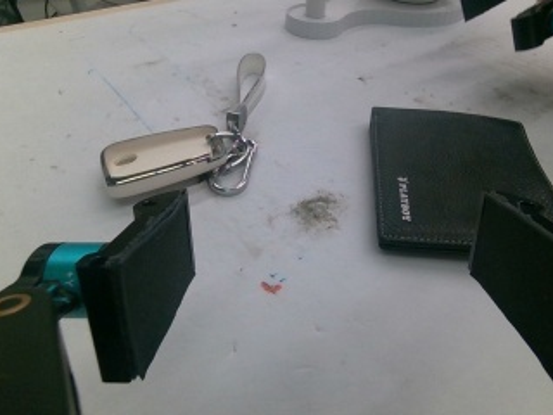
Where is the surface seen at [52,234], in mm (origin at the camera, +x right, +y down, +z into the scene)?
(-111, 13, 193)

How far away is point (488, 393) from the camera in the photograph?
5.47 inches

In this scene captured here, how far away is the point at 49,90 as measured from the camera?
0.941 feet

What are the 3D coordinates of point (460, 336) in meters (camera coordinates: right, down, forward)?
(0.079, 0.055, 0.155)

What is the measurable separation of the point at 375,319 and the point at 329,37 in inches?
11.57

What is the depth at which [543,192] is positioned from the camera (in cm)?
19.5

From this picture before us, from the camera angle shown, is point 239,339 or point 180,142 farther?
point 180,142

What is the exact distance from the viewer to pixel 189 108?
27.3 centimetres

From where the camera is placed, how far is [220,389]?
0.141m

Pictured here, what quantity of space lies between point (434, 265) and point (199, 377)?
11.9cm

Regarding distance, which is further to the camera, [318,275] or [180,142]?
[180,142]

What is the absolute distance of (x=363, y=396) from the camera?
0.139 m

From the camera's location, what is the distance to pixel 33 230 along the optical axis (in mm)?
194

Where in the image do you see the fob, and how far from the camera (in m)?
[159, 159], 0.215 m

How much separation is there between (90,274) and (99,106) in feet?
0.784

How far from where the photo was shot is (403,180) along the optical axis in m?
0.201

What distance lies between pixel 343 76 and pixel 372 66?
35 millimetres

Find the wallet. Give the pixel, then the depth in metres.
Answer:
[458, 177], 0.203 metres

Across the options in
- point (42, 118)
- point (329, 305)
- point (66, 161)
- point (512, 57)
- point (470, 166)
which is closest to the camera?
point (329, 305)
